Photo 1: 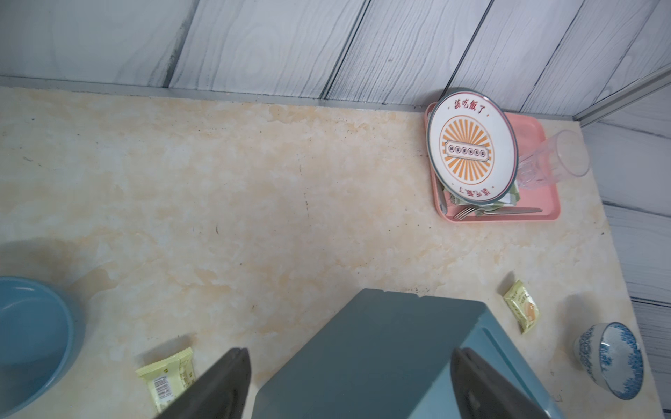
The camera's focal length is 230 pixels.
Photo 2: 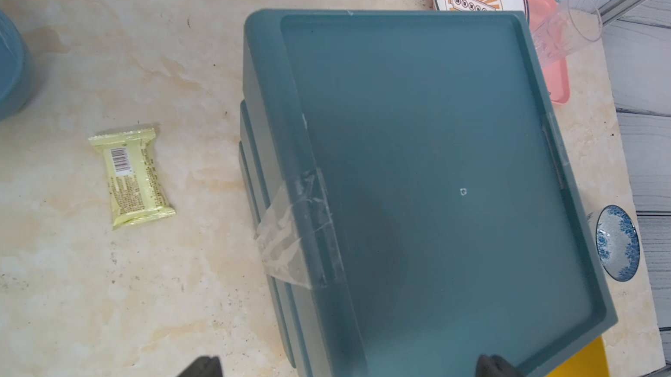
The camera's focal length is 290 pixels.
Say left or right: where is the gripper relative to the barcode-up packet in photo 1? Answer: Right.
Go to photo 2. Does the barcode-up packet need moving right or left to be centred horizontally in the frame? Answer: Right.
